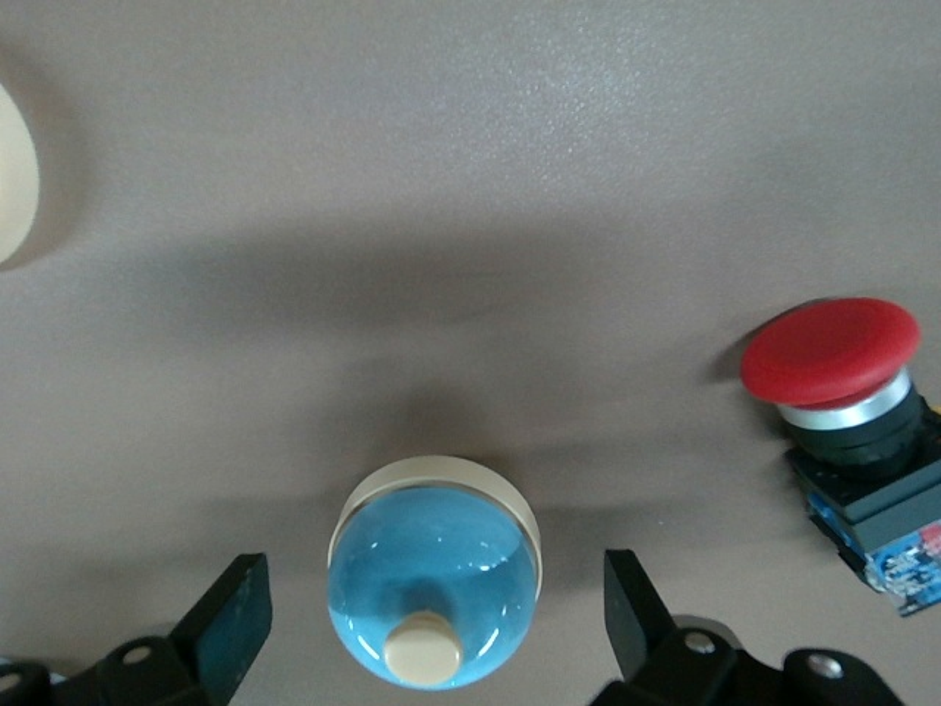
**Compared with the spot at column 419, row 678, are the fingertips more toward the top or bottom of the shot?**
Top

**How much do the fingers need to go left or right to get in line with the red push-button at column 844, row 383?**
9.3 centimetres right

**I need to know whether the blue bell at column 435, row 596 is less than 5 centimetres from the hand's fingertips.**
Yes

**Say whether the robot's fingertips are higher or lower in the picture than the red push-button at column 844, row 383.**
Lower

